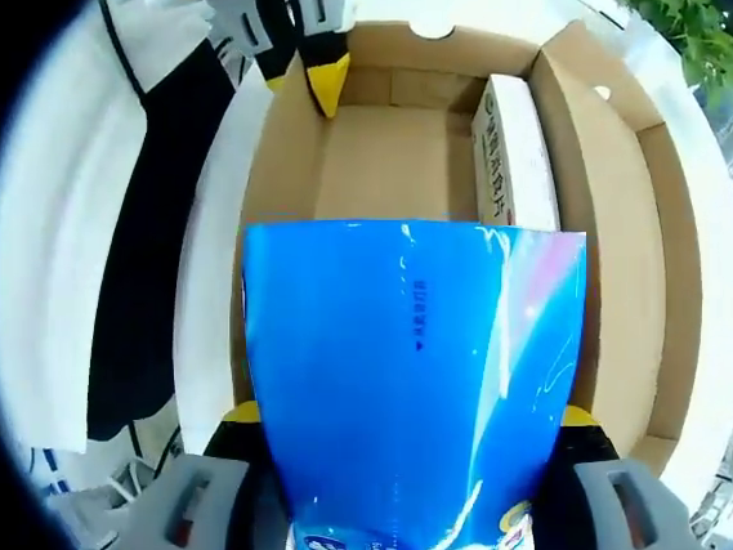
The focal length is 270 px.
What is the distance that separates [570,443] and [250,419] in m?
0.112

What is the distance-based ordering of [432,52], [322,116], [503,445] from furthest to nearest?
[322,116]
[432,52]
[503,445]

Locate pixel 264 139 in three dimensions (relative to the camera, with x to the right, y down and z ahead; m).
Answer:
(-0.048, -0.061, 0.106)

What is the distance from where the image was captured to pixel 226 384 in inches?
5.89

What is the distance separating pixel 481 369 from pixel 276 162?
0.121m

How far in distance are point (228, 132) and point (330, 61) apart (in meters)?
0.108

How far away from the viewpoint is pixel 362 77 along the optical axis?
150 mm

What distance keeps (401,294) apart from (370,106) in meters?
0.166

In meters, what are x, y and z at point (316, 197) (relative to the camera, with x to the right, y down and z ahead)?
(-0.031, -0.046, 0.158)

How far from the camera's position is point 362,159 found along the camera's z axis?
159 millimetres

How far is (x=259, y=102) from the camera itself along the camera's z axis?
0.176m

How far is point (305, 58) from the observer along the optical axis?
113mm

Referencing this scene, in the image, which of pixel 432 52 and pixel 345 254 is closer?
pixel 345 254

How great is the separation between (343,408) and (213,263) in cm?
14.6

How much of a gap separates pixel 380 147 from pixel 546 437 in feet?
0.559

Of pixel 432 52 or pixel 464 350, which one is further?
pixel 432 52

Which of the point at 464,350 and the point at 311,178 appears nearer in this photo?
the point at 464,350

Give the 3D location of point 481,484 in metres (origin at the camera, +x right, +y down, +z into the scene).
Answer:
(0.030, 0.060, 0.055)

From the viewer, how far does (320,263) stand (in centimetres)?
5.8

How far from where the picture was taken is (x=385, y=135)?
0.161m

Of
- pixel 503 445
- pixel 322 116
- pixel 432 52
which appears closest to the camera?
pixel 503 445

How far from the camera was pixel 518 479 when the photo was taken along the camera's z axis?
0.176 ft

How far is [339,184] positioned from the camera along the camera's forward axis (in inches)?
6.21
